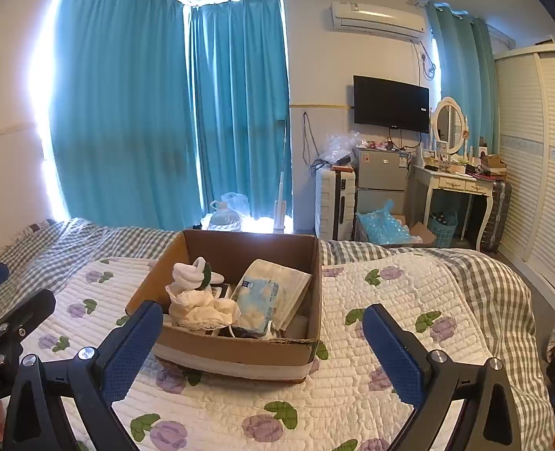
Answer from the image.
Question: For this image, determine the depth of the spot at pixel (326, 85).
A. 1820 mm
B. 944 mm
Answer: A. 1820 mm

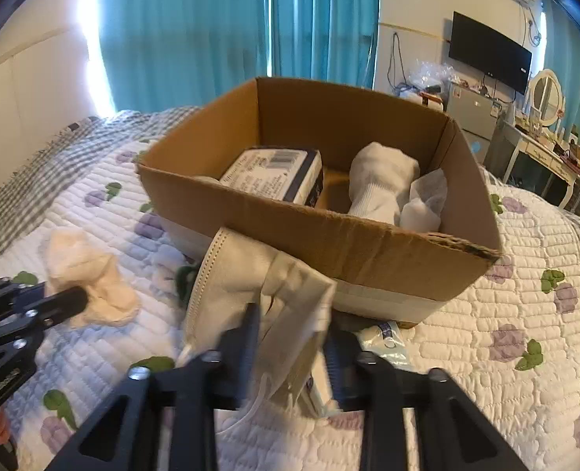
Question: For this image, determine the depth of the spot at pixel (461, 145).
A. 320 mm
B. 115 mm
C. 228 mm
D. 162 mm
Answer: D. 162 mm

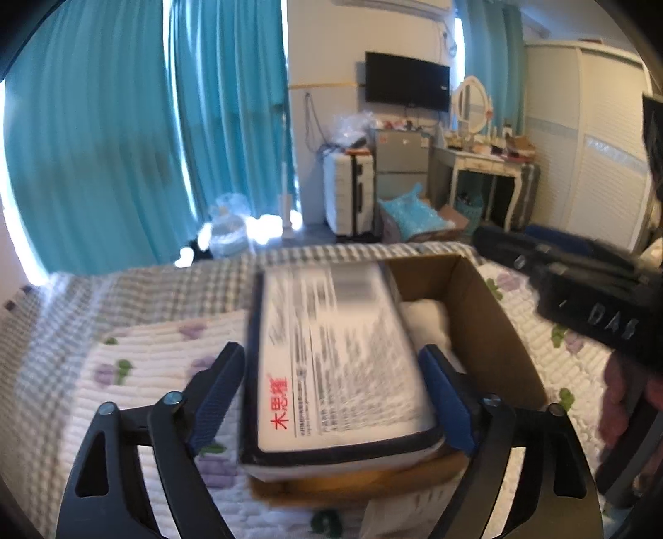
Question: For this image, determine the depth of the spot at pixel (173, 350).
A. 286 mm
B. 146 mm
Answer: A. 286 mm

